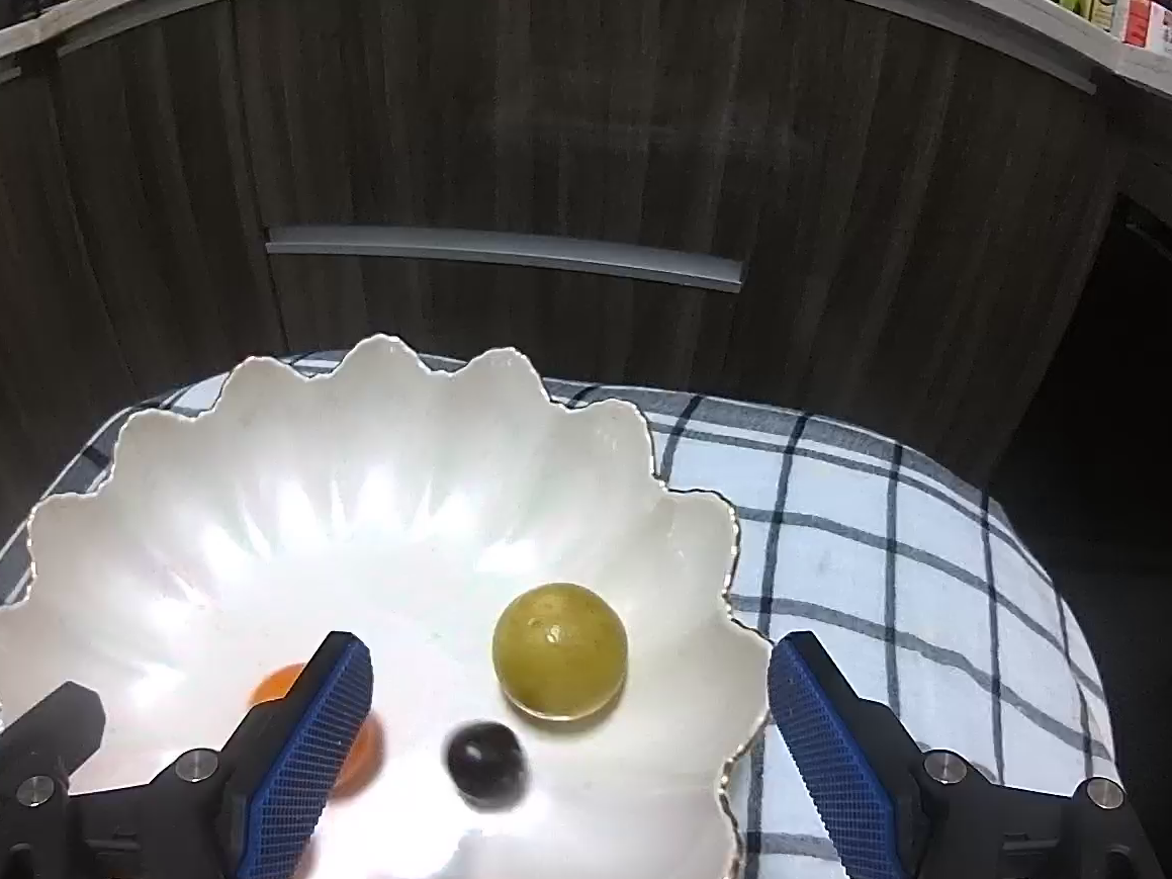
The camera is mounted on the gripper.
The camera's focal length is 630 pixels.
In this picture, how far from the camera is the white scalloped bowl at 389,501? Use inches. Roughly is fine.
about 11 inches

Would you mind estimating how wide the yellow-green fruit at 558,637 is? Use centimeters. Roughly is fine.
about 4 centimeters

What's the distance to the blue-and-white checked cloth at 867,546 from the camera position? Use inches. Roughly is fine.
about 11 inches

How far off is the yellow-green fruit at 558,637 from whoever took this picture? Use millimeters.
about 194 millimeters

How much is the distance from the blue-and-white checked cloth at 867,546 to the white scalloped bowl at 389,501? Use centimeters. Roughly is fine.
about 23 centimeters

